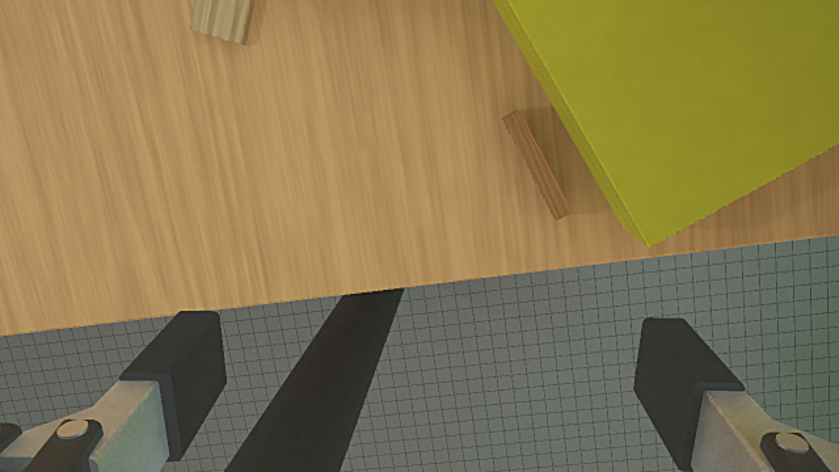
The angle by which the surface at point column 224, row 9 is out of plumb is 90°.
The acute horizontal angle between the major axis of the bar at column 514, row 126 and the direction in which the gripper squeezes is 60°.
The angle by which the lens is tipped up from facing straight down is 13°.
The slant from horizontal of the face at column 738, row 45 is 0°.
